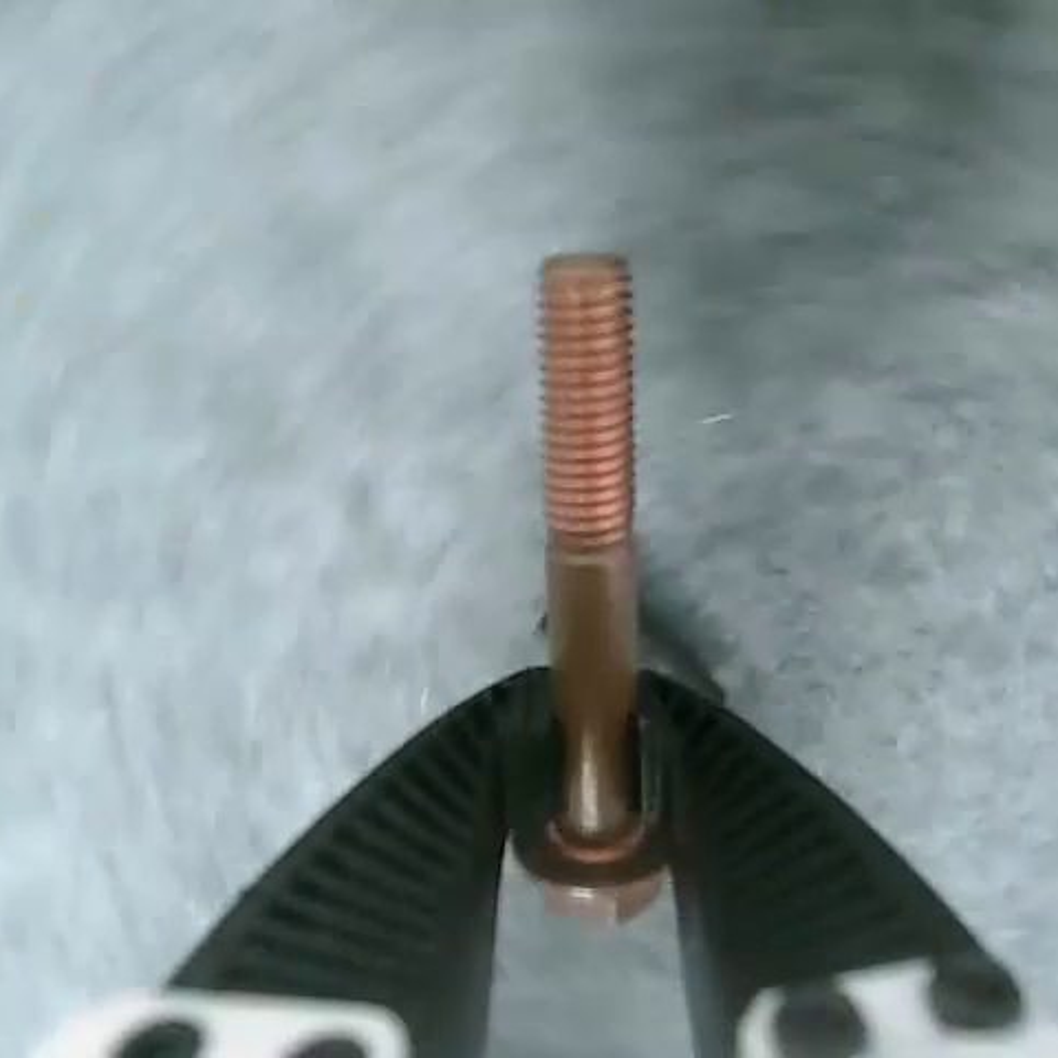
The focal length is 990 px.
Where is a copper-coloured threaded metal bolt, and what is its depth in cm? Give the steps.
Pixel: (589, 402)
Endpoints: (585, 256), (596, 842)
Size in the image = √((596 − 585)² + (842 − 256)²) = 586 px
True size ≈ 6.7 cm
Depth = focal length × true size / size in the image = 990 × 6.7 / 586 = 11.3 cm
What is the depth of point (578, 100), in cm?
15.8
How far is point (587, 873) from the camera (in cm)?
11.7
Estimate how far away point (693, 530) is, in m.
0.19
